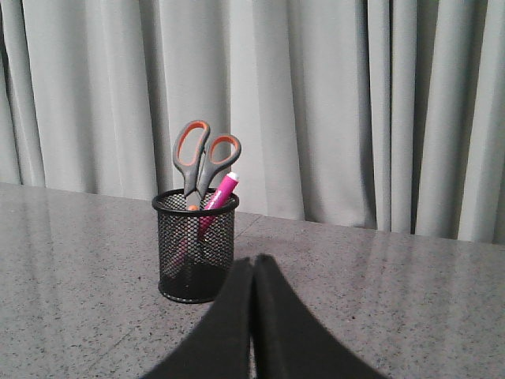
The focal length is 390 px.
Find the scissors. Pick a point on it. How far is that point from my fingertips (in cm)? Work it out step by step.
Where the fingertips would meet: at (257, 286), depth ≈ 11.7 cm
Scissors: at (199, 171), depth ≈ 44.9 cm
Forward = object depth - fingertip depth = 44.9 - 11.7 = 33.2 cm
Right of the fingertips ≈ -6.6 cm
Down from the fingertips ≈ -4.3 cm
Distance = √(forward² + right² + down²) = √(33.2² + (-6.6)² + (-4.3)²) = 34.1 cm
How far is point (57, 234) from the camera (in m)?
0.564
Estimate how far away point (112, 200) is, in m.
0.737
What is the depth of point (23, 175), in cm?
85.4
